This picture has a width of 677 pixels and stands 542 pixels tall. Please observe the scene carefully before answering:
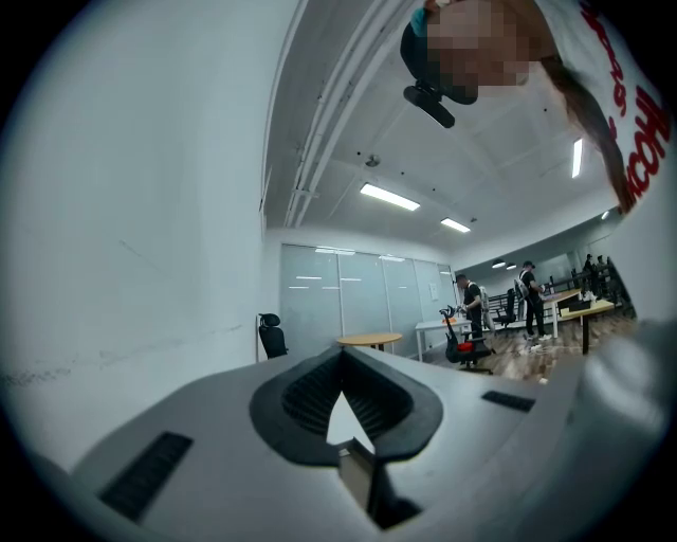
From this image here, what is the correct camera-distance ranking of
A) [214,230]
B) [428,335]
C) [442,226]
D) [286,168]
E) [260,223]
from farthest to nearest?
[442,226] > [428,335] > [286,168] > [260,223] > [214,230]

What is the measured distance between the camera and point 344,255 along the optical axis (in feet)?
9.798

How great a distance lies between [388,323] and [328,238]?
2.025m

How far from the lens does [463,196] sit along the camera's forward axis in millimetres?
3257

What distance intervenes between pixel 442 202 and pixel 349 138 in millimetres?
2944

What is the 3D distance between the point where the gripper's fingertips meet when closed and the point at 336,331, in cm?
262.6

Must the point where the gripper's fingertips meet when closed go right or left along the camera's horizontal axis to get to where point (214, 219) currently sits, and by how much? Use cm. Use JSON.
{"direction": "left", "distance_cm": 32.5}

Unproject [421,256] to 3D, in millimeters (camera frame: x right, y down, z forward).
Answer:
(2216, -360, 3973)

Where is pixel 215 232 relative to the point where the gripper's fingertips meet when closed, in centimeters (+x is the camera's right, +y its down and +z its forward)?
(-33.7, -15.4, 24.8)

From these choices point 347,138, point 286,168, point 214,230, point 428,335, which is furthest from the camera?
point 428,335

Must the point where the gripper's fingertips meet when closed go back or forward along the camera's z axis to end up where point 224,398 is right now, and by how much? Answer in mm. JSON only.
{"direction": "back", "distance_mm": 53}

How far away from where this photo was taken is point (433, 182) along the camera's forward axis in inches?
113.69

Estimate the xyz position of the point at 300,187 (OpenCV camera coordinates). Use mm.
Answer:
(-469, -1028, 1834)

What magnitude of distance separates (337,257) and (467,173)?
3.363 m

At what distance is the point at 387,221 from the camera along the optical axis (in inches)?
145.51

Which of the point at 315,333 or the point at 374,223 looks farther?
the point at 374,223

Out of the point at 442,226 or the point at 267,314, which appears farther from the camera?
the point at 442,226

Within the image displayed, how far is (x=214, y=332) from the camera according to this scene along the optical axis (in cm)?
36.0

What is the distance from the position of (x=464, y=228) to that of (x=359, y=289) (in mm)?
3015

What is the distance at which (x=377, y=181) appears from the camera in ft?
8.661

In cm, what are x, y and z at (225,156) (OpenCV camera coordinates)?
(-29.9, -30.4, 31.7)

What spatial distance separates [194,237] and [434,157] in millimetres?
3506

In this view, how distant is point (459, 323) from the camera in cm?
212.0

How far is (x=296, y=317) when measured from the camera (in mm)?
2365

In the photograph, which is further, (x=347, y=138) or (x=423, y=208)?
(x=423, y=208)

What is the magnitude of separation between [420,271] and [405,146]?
2829mm

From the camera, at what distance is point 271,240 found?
97.10 inches
